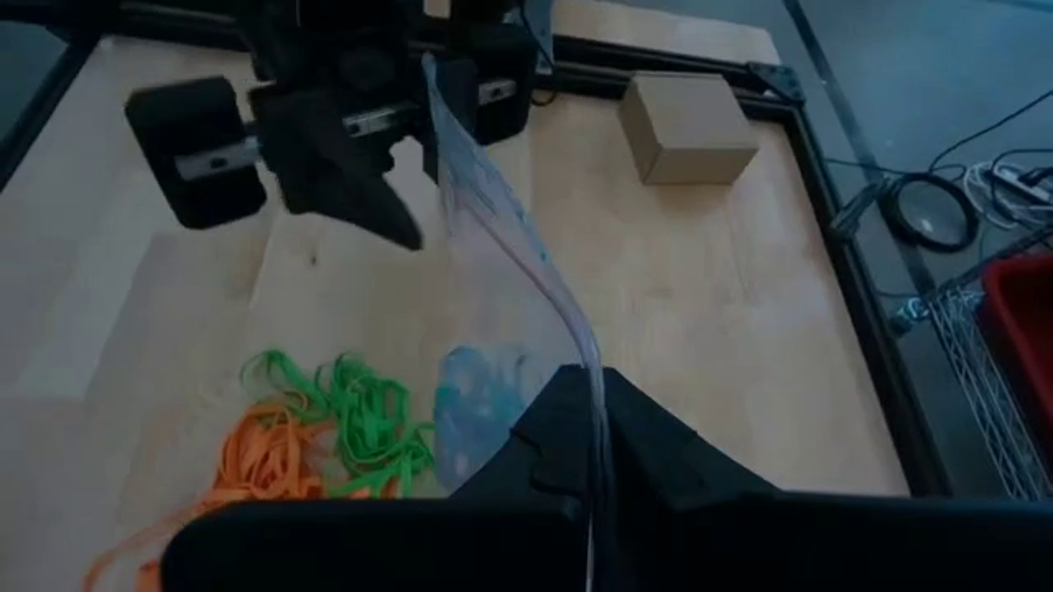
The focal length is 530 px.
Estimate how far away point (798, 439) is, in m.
0.425
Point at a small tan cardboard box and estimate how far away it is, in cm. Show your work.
Location: (693, 142)
Endpoints: (624, 128), (749, 128)
Size in the image = 749 − 624 = 125 px
Physical size ≈ 12.4 cm
Distance = focal length × physical size / size in the image = 530 × 12.4 / 125 = 52.6 cm
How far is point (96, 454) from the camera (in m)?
0.332
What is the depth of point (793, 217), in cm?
55.3
